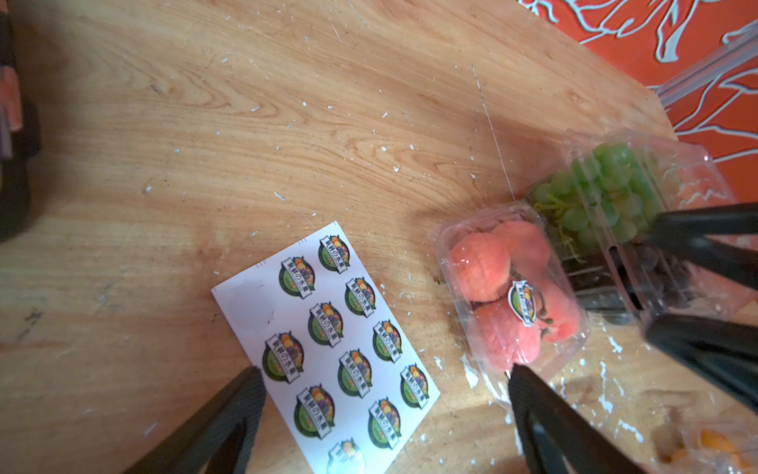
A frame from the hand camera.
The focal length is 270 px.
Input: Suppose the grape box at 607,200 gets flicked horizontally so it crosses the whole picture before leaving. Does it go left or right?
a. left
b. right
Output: a. left
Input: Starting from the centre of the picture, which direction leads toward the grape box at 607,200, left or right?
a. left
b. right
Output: b. right
